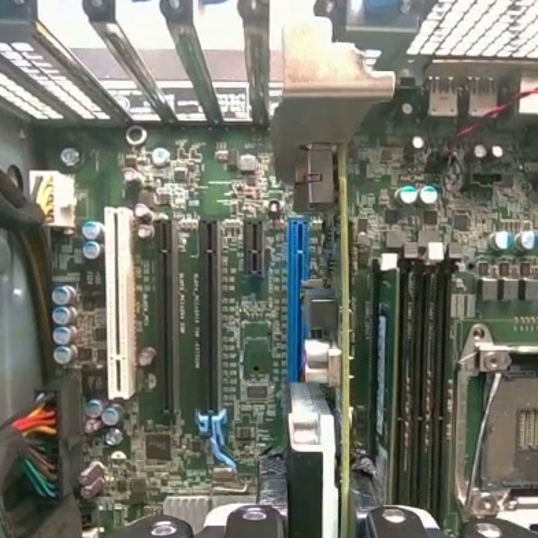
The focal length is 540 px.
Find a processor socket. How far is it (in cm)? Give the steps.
Position in the image: (530, 430)
Edges: (529, 506), (531, 343)
Size in the image = √((531 − 529)² + (506 − 343)²) = 163 px
Physical size ≈ 8.0 cm
Distance from the camera = focal length × physical size / size in the image = 540 × 8.0 / 163 = 26.5 cm
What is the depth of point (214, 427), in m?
0.246
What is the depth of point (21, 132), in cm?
23.5
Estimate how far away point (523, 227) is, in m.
0.258
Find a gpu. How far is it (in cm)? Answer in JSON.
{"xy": [316, 466], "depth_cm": 12.2}
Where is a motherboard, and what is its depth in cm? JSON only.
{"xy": [214, 330], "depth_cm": 25.4}
